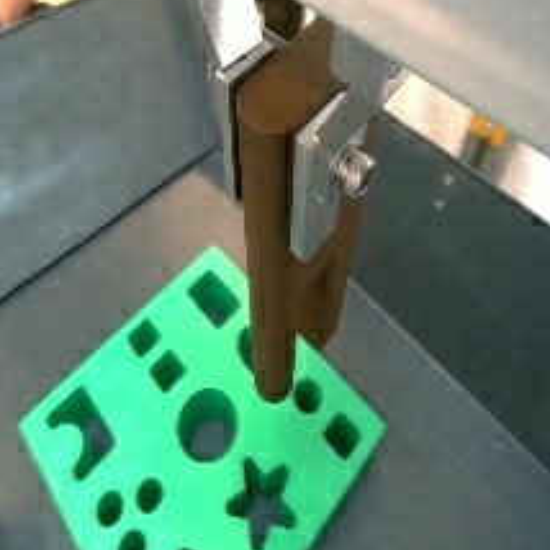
From the lens, the bar seen at column 283, row 271 is about 0.153 m away.
Looking through the camera, the spot at pixel column 14, row 399 is about 0.397 m away.
Looking at the spot at pixel column 471, row 476 and the spot at pixel column 109, row 476, the camera sits closer to the spot at pixel column 109, row 476.
Seen from the camera, the spot at pixel column 425, row 304 lies at a depth of 0.428 m.
